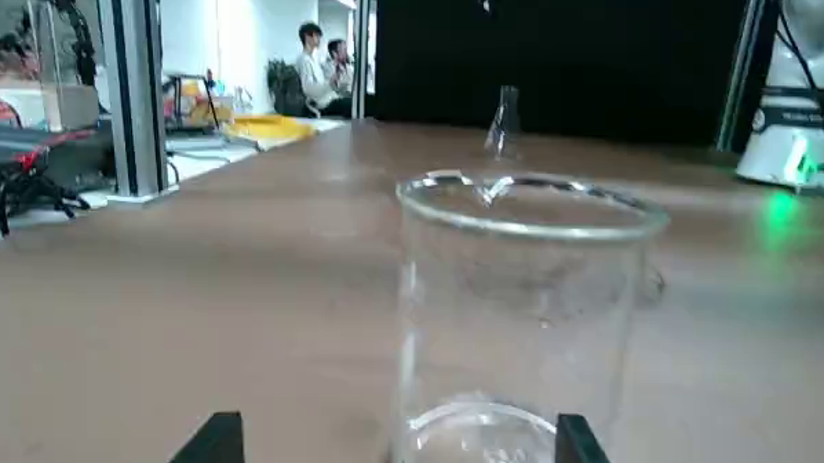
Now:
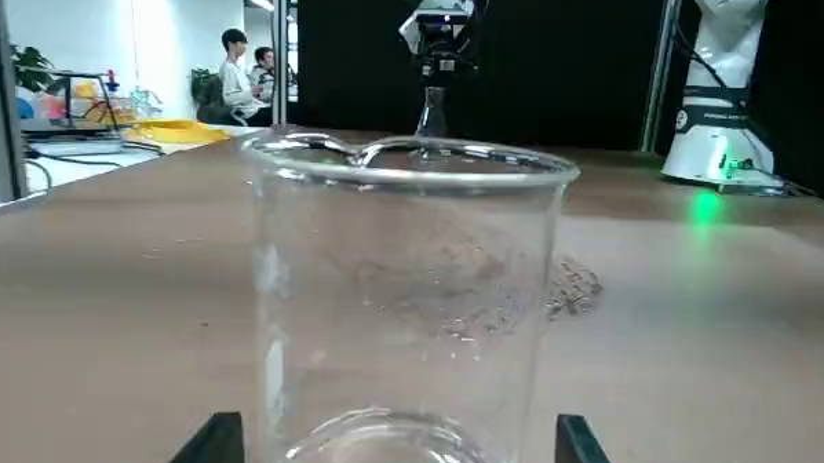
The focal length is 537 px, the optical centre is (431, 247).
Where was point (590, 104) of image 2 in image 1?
[664, 100]
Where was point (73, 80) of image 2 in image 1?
[182, 81]
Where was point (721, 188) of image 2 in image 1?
[798, 190]
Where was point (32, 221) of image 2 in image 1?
[173, 212]
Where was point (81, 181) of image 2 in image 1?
[203, 175]
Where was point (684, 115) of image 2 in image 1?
[761, 115]
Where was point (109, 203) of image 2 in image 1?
[230, 196]
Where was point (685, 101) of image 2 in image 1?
[764, 100]
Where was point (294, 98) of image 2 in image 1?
[371, 92]
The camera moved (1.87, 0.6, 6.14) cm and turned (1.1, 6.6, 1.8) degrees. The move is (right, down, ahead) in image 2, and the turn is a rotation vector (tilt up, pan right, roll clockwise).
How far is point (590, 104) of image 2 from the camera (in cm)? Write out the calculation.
In image 1: (664, 100)
Lens distortion: small
Corrected for the turn = (664, 100) rotated by (-1.1, -6.6, -1.8) degrees = (588, 111)
Shift in y = 111 - 104 = 7 px, too small to triangulate
Depth by eye ≈ 167.4 cm
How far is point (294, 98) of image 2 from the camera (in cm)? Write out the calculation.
In image 1: (371, 92)
Lens distortion: small
Corrected for the turn = (371, 92) rotated by (-1.1, -6.6, -1.8) degrees = (303, 103)
Shift in x = 303 - 294 = 9 px, too small to triangulate
Depth by eye ≈ 165.6 cm
